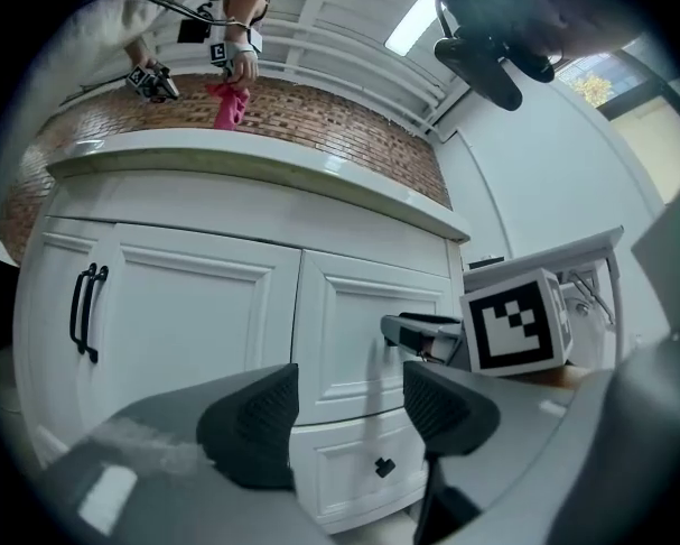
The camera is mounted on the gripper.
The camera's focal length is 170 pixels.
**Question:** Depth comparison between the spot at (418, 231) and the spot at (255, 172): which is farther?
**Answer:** the spot at (418, 231)

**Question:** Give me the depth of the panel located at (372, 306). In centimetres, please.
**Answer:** 22.1 cm

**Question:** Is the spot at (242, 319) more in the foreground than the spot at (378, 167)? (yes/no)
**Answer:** yes

